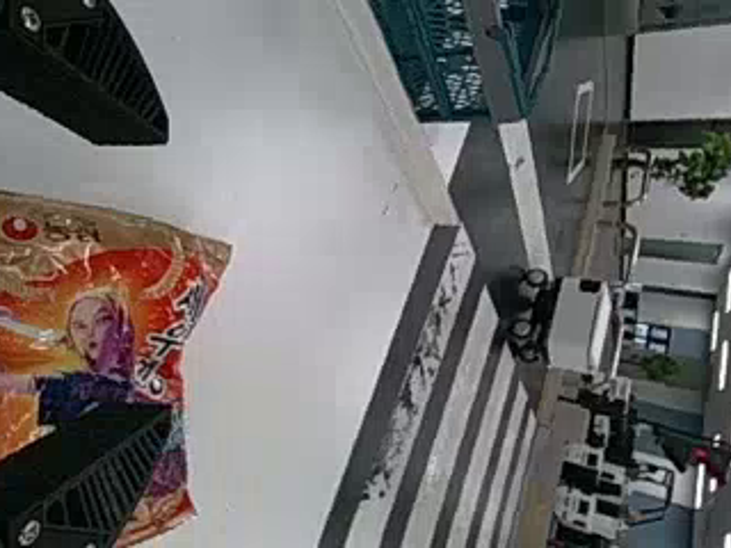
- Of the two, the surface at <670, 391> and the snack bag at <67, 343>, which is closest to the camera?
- The snack bag at <67, 343> is nearer the lens.
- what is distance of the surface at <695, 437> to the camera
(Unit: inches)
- The camera is 216.3 in from the surface at <695, 437>.
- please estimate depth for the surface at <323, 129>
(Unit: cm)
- Its depth is about 50.0 cm.
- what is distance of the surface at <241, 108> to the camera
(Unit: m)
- Maybe 0.402 m.
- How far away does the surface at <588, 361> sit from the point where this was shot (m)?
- About 4.156 m.
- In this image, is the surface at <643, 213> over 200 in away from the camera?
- yes
